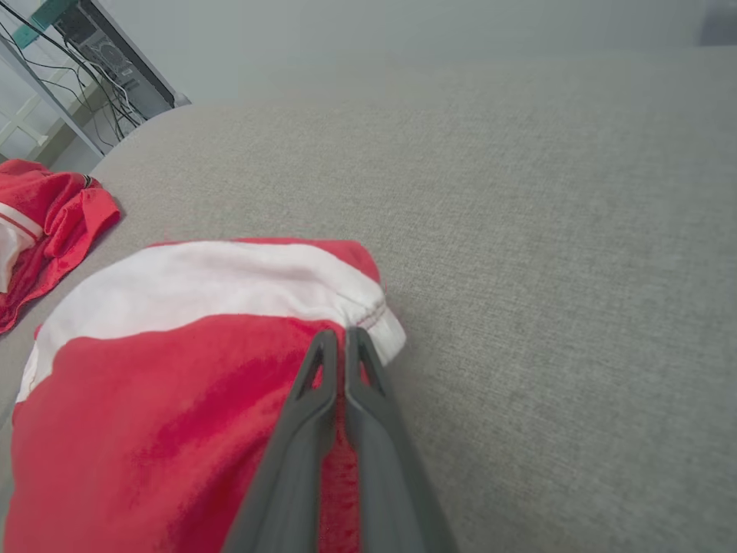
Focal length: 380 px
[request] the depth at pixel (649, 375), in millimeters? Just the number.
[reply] 110
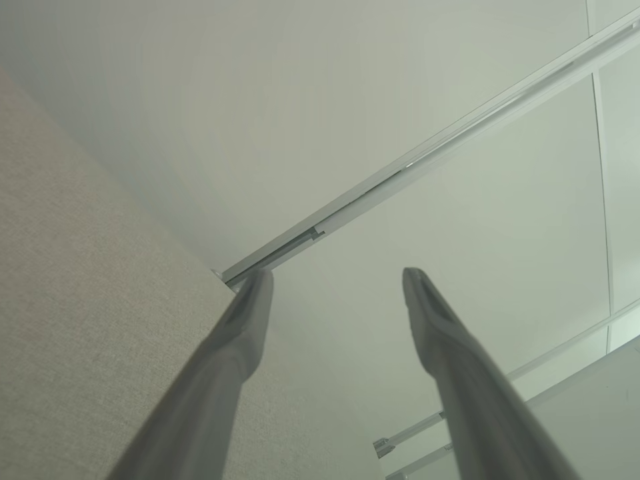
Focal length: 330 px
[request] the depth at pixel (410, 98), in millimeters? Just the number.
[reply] 700
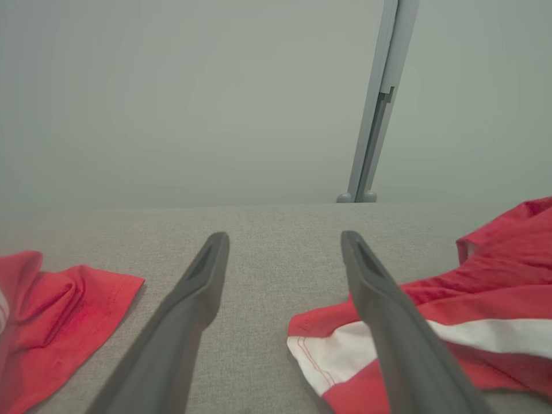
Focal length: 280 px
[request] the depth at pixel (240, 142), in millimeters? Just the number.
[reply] 635
